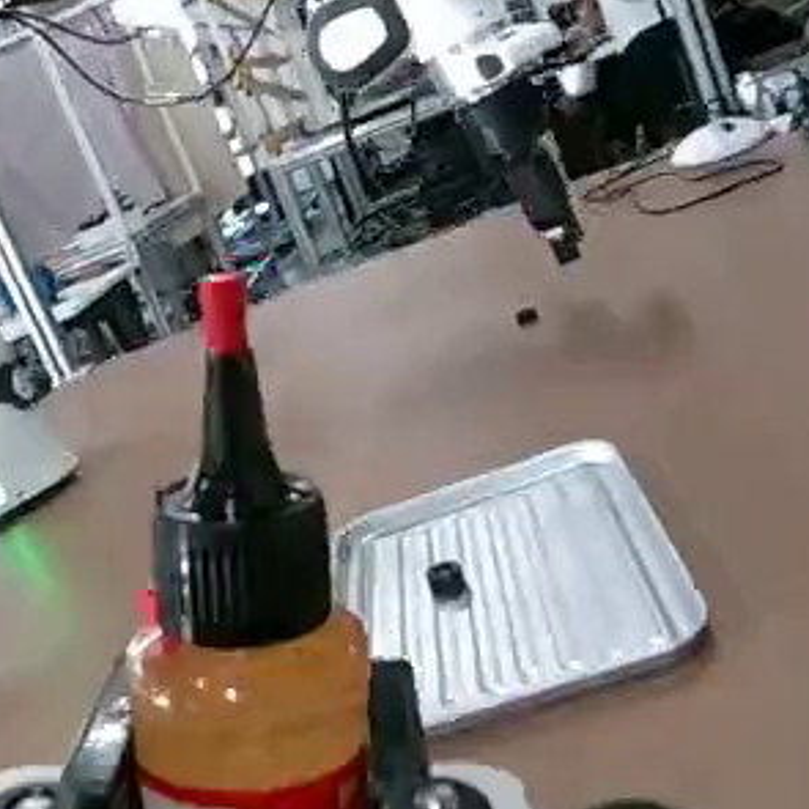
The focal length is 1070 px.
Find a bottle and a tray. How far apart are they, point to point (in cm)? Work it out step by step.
Bottle: pixel (248, 681), depth ≈ 12.4 cm
Tray: pixel (582, 599), depth ≈ 55.2 cm
Gap in the image plane ≈ 17.3 cm
Depth gap = 55.2 − 12.4 = 42.8 cm
Straight-line distance = √(gap in the image plane² + depth gap²) = √(17.3² + 42.8²) = 46.2 cm
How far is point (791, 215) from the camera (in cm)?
107.0
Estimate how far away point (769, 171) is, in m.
1.26
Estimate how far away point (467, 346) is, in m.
1.07
